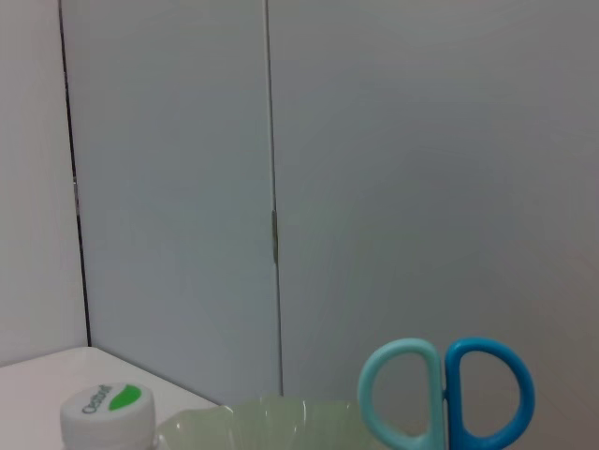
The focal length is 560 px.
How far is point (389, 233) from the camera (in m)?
0.419
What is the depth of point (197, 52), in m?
0.551
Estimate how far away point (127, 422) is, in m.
0.193
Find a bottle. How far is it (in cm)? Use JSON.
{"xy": [110, 416], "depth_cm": 19.2}
